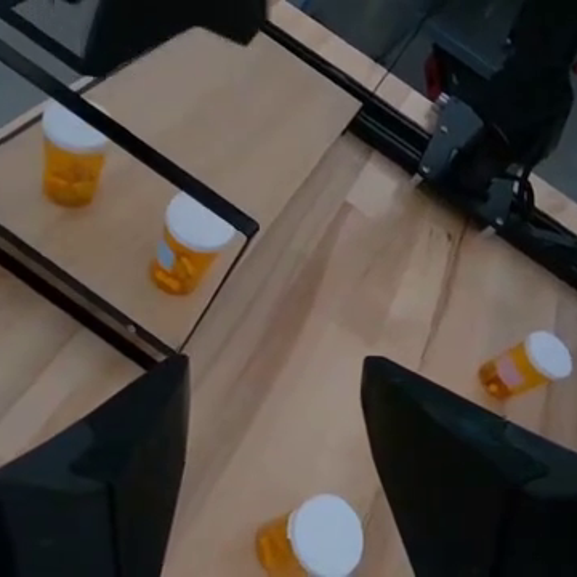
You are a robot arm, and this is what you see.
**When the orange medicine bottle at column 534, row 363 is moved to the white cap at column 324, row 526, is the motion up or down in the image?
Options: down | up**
down

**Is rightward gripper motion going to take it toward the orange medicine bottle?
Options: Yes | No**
Yes

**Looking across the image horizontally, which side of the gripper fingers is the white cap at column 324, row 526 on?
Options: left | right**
right

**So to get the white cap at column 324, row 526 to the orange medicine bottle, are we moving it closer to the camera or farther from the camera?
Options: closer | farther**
farther

